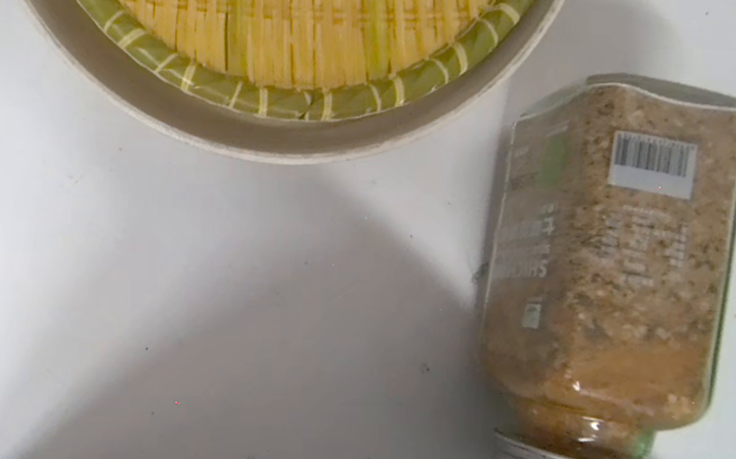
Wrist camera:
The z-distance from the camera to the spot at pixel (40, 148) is 7.4 in.
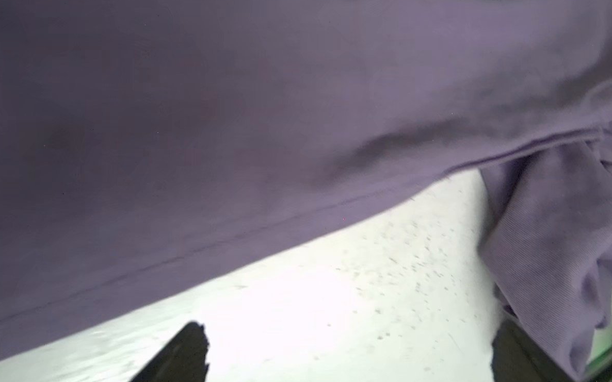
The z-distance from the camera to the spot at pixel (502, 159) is 10.1 in.
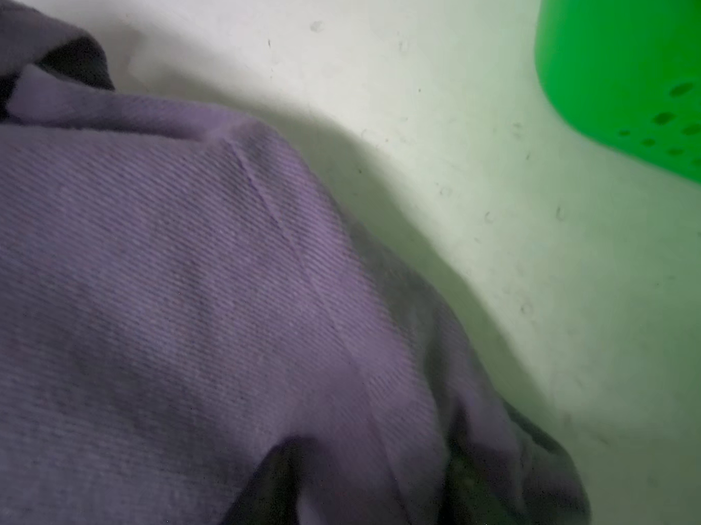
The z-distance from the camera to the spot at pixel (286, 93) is 5.5 in.
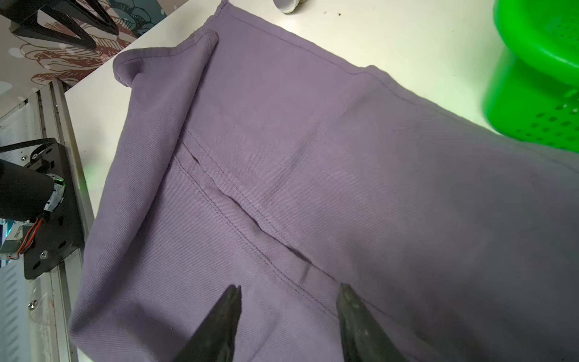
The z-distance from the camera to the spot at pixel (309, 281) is 7.1 in.
